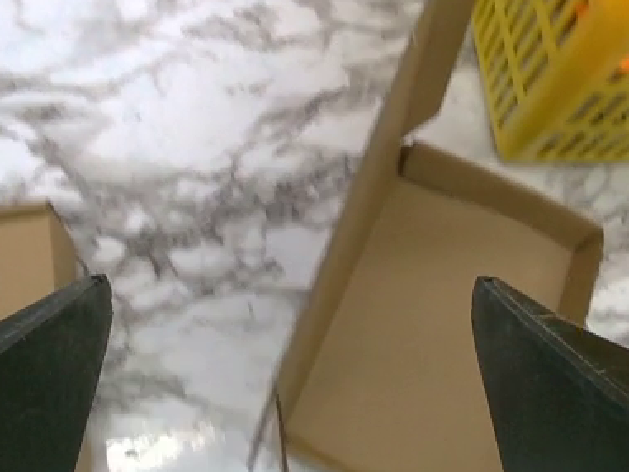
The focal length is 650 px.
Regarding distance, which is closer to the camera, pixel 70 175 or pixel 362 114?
pixel 70 175

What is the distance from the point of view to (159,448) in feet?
1.159

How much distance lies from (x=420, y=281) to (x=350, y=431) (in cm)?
10.1

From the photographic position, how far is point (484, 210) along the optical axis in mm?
431

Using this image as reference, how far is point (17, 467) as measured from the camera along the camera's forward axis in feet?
0.349

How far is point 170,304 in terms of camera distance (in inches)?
15.03

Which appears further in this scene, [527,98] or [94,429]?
[527,98]

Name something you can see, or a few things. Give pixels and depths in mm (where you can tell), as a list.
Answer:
- lid [398, 146]
- tray [444, 302]: 404 mm

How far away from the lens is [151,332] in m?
0.374

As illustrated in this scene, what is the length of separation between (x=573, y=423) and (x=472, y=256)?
0.331 meters

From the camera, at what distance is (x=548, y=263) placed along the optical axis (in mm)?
423

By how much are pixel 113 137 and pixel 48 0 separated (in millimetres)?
121

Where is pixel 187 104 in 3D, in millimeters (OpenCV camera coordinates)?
(-85, -88, 431)

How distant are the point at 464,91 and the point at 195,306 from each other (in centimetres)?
24.5

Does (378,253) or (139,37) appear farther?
(139,37)

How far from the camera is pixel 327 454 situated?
0.361 metres

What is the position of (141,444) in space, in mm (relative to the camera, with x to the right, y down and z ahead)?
(-93, 112, 352)

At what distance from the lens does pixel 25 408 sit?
0.108 meters
